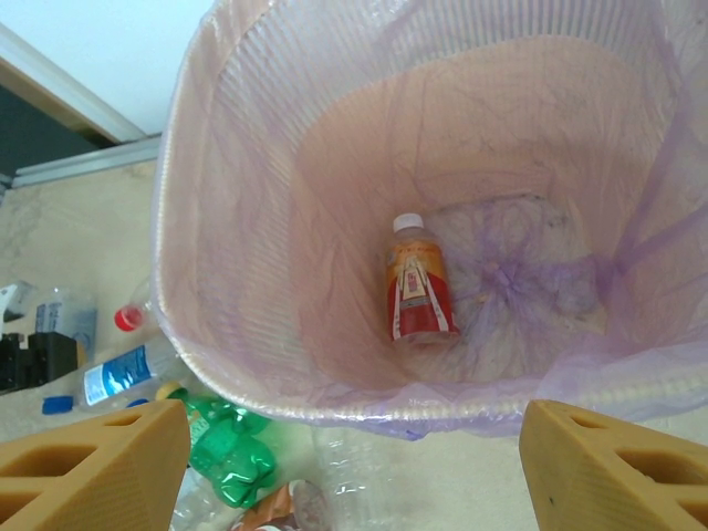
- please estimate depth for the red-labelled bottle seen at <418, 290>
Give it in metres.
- ~0.388 metres
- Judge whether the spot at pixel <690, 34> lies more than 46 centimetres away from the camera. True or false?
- false
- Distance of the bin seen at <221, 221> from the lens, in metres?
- ~0.229 metres
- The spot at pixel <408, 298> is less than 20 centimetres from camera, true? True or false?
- false
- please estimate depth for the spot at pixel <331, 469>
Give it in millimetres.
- ~428 millimetres
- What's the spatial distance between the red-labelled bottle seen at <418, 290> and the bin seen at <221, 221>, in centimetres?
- ~21.0 centimetres
